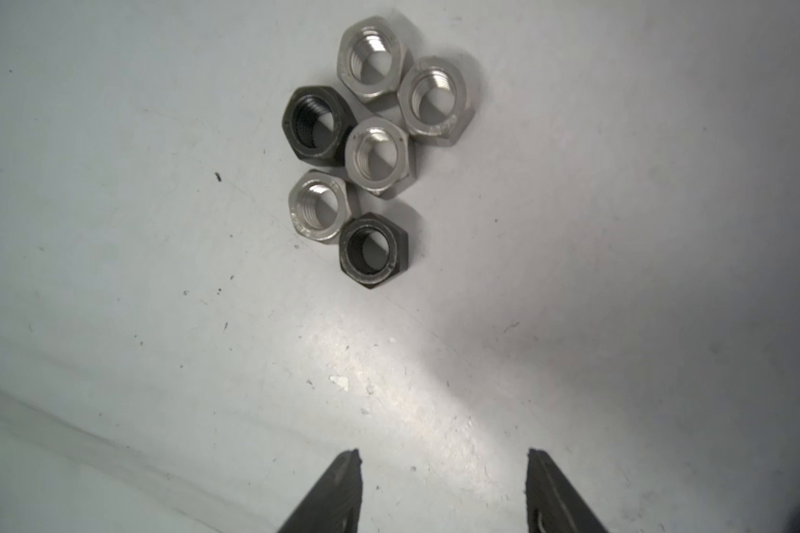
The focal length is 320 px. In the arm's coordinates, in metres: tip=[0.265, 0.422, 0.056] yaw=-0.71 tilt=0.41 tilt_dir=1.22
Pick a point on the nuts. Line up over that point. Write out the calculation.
Nuts: pixel (368, 148)
Where the gripper would land: (462, 414)
Gap right in the picture ≈ -0.036 m
Gap up in the picture ≈ 0.097 m
Picture right, in the arm's axes = (cos(yaw), sin(yaw)) = (cos(-0.71), sin(-0.71)) = (0.758, -0.652)
Picture up, in the arm's axes = (-sin(yaw), cos(yaw)) = (0.652, 0.758)
Move = gap right * picture right + gap up * picture up = -0.036 * (0.758, -0.652) + 0.097 * (0.652, 0.758) = (0.036, 0.097) m
Goal = tip + move = (0.265, 0.422) + (0.036, 0.097) = (0.301, 0.519) m
Length of the move = sqrt(0.036^2 + 0.097^2) = 0.103 m
Already lined up (within 0.02 m)? 0.103 >= 0.02, so no
